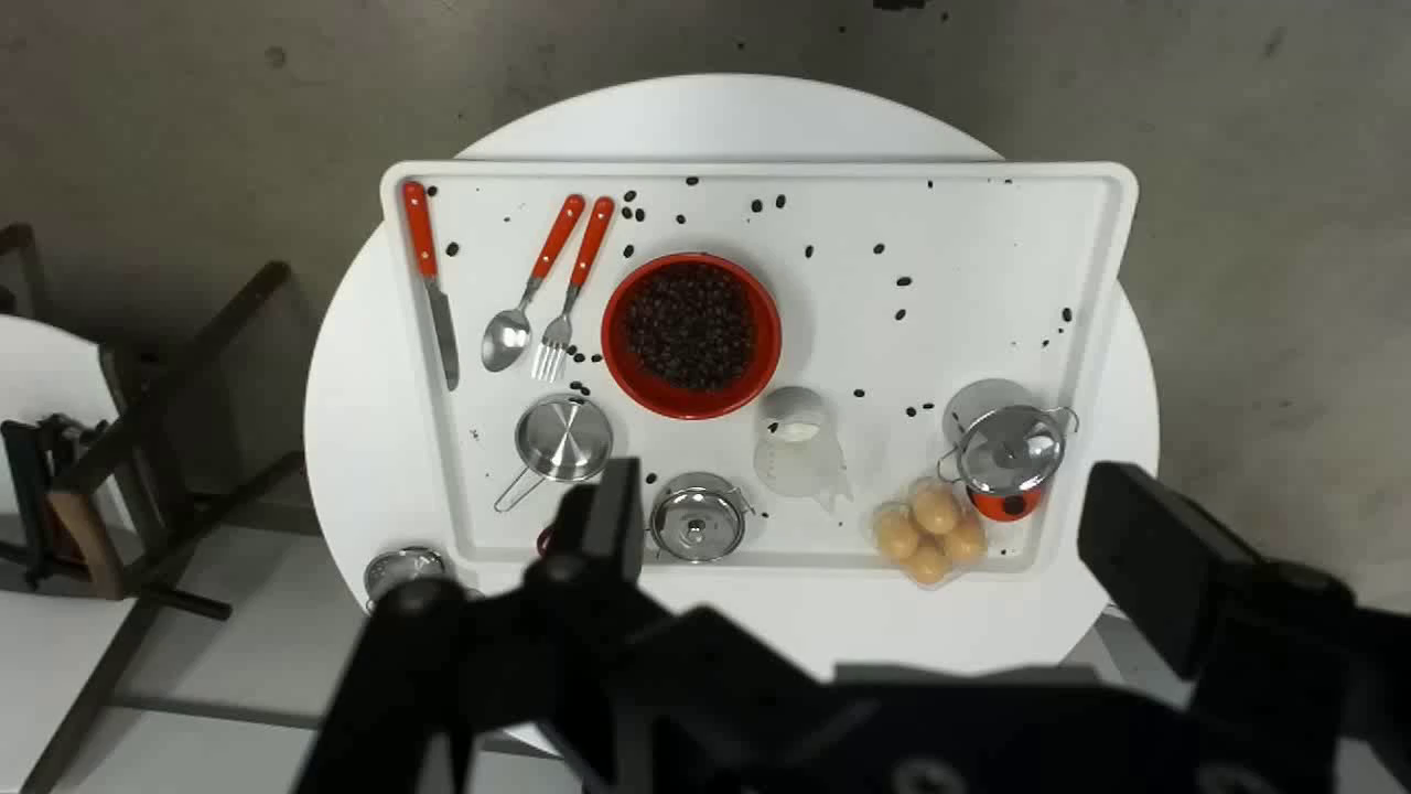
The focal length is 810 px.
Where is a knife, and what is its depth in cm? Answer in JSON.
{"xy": [444, 330], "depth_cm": 80.1}
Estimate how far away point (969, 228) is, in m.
0.728
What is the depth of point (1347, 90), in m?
1.462
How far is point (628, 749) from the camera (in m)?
0.100
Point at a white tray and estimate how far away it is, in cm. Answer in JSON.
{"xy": [761, 175], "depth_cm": 70.6}
